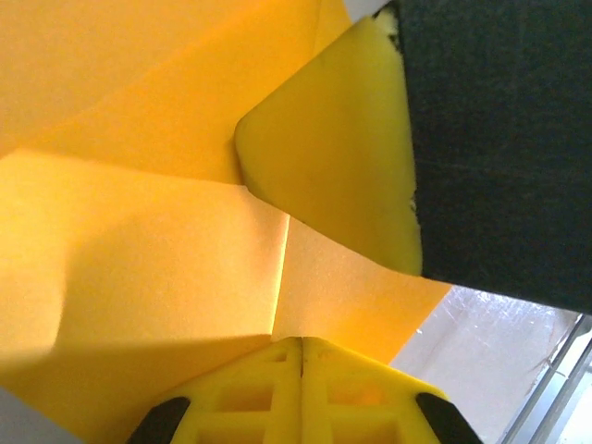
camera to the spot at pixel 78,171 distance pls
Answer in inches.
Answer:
2.3
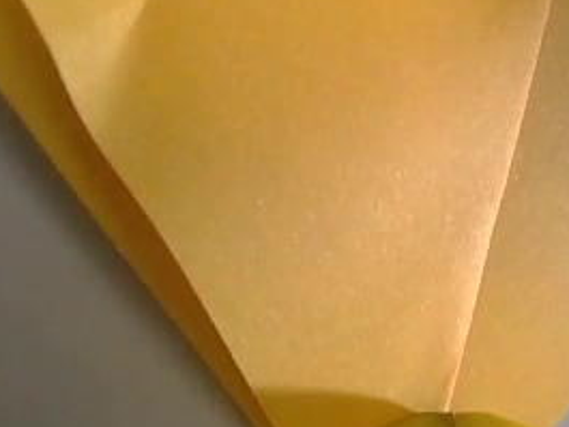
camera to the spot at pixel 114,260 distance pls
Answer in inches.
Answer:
2.8
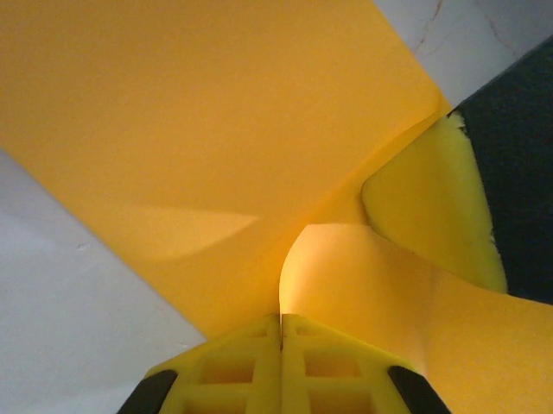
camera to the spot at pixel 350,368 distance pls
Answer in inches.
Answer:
2.8
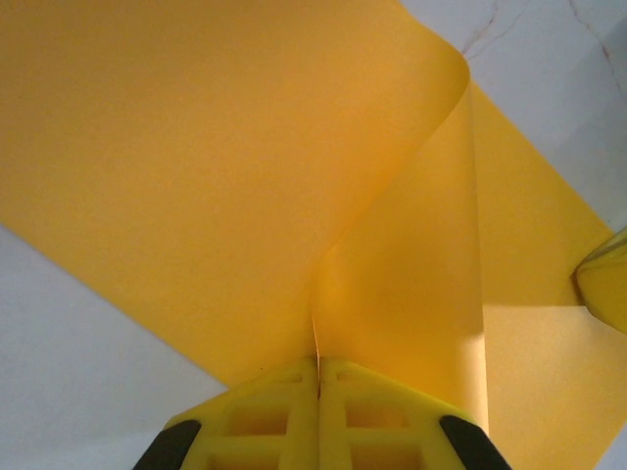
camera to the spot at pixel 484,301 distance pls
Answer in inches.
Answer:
4.1
